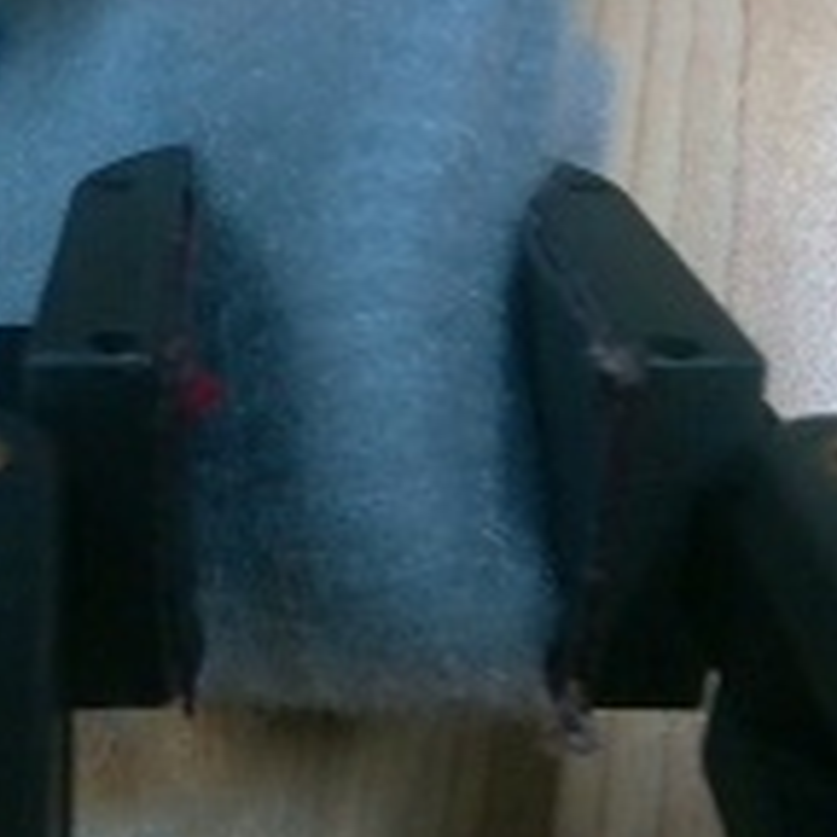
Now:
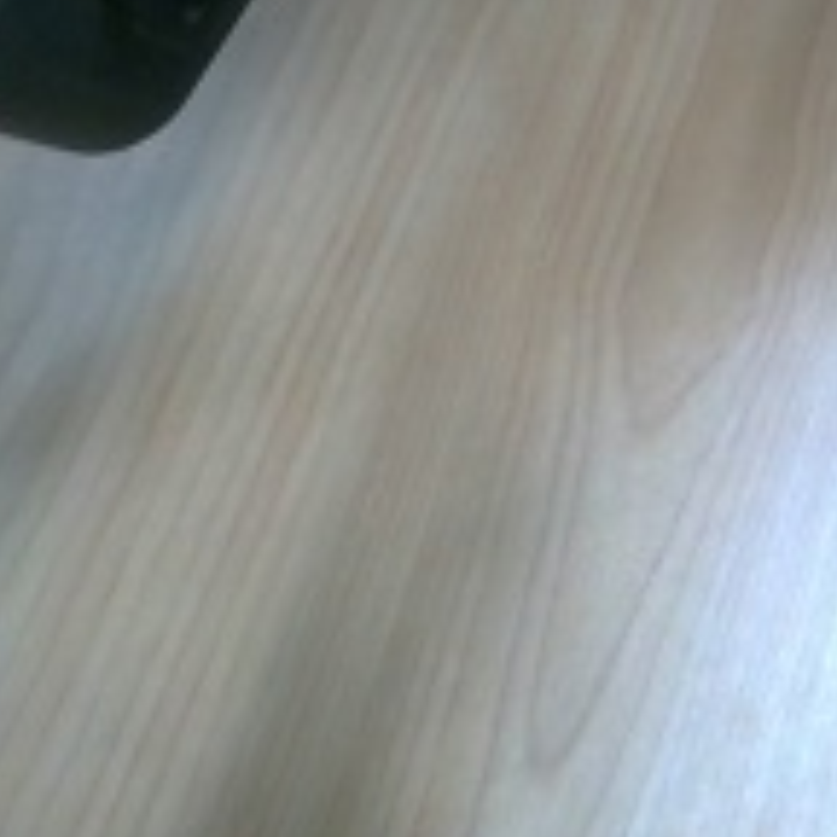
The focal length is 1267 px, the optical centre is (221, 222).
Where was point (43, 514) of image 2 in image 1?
out of view
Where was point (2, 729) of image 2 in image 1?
out of view
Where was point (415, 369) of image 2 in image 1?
out of view
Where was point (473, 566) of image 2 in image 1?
out of view
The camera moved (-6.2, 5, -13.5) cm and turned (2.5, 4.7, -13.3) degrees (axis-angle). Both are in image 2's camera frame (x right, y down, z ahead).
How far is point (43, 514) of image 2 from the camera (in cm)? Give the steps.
In image 1: out of view, so can't triangulate
Depth ≈ 21.6 cm
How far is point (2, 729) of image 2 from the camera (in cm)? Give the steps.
In image 1: out of view, so can't triangulate
Depth ≈ 20.0 cm
